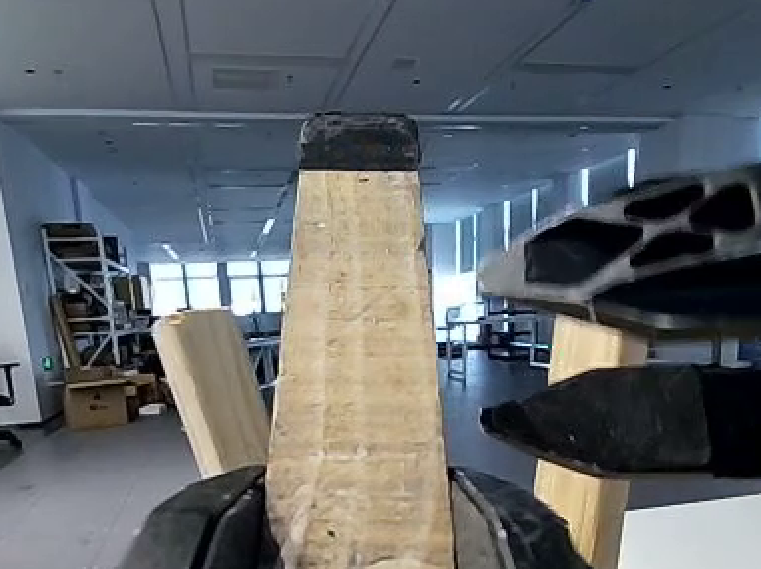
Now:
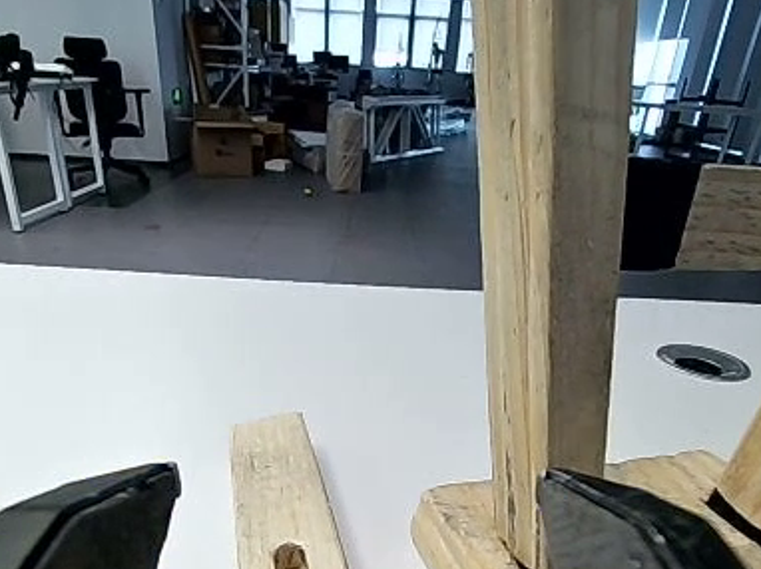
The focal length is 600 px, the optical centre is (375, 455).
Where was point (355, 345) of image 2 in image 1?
out of view
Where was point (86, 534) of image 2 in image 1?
on the gripper
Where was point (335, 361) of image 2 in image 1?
out of view
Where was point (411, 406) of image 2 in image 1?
out of view
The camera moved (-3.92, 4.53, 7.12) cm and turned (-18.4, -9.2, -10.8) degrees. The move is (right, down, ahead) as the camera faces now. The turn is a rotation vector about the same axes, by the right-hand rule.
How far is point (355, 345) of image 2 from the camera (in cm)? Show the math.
In image 1: out of view, so can't triangulate
Depth ≈ 41.3 cm
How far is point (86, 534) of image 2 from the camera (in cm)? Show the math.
In image 1: it moves with the camera, so can't triangulate
Depth ≈ 7.1 cm
